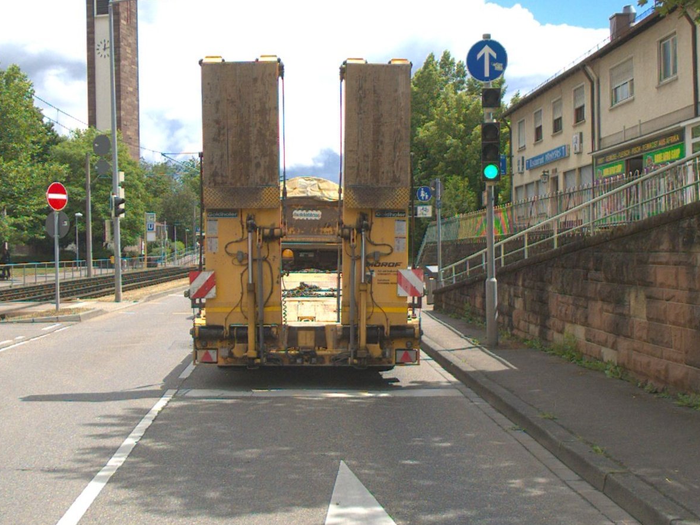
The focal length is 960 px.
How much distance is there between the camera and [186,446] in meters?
7.38

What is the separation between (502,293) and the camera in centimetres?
1570

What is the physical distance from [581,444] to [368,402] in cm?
316

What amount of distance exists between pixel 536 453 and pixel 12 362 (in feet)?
27.0

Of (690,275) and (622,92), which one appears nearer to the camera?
(690,275)

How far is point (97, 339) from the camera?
16601mm

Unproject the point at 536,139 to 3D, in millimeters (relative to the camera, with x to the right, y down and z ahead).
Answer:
(8647, -5440, 44706)

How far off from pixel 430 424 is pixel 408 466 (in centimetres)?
163

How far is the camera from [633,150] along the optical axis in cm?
3123

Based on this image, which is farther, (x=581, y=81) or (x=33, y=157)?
(x=33, y=157)

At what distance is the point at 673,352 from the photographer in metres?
8.86

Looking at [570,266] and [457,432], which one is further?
[570,266]

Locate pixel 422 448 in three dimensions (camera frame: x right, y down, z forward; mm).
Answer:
(565, 1387, 7520)

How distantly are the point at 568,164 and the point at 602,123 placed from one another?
4.38 meters

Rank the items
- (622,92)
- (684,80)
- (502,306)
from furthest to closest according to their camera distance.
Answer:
(622,92) > (684,80) > (502,306)

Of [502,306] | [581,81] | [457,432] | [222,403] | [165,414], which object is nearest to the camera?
[457,432]

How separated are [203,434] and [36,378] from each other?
168 inches

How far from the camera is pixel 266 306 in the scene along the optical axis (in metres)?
10.1

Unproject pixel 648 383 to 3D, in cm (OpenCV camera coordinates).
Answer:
(291, 112, 947)

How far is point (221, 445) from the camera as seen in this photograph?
7.48 meters

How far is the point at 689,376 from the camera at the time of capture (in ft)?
28.0

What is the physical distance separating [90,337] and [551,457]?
11.4 metres

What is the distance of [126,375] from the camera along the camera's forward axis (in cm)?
1164
